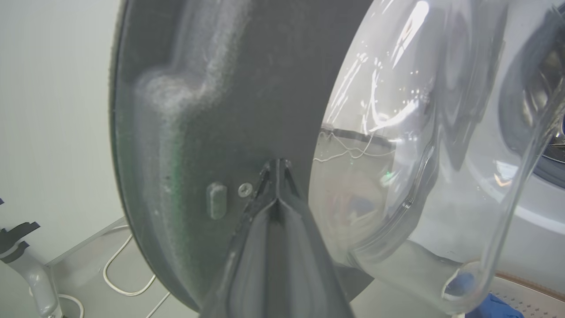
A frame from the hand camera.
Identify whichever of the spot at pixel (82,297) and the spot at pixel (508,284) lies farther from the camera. spot at pixel (82,297)
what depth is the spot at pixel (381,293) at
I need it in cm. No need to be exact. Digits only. 54
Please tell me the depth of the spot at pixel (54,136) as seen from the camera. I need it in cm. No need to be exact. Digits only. 52
